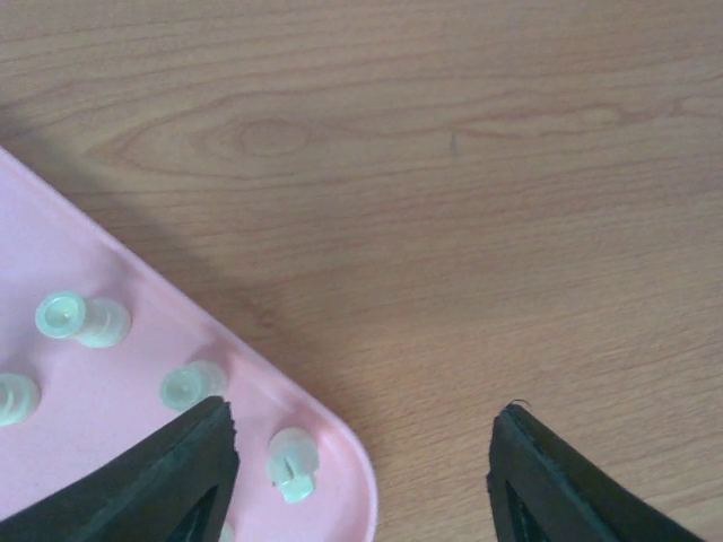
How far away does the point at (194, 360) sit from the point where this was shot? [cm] ~15.7 cm
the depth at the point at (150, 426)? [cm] ~15.1 cm
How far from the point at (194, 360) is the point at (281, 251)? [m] ~0.051 m
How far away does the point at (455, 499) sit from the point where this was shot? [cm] ~16.3 cm
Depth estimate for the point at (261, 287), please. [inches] ~6.7 in
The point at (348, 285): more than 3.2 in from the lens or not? yes
